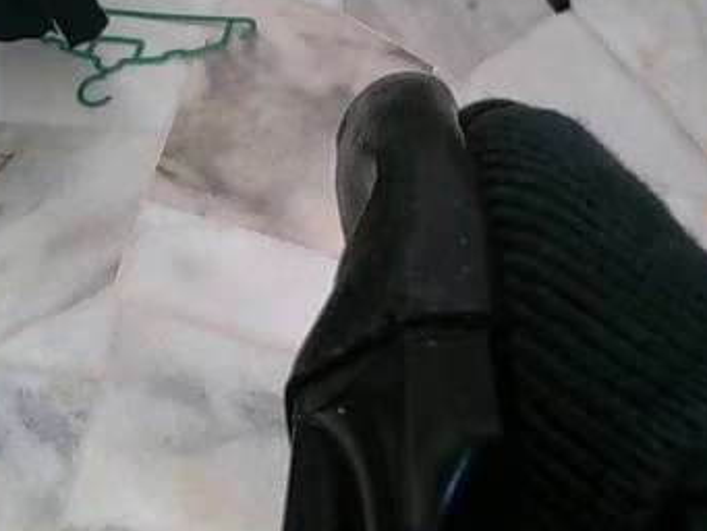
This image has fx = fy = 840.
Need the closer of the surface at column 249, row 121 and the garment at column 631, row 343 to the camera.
Going with the garment at column 631, row 343.
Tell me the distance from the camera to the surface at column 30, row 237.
It's roughly 36.9 in from the lens.
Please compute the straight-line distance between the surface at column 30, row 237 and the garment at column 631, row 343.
My estimate is 37.6 in.
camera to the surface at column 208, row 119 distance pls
That's 38.7 in.
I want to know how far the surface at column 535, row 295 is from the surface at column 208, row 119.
Around 37.5 in, point to point.
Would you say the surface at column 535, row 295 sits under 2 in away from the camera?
Nope.
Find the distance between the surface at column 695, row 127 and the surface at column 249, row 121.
Roughly 20.2 in.
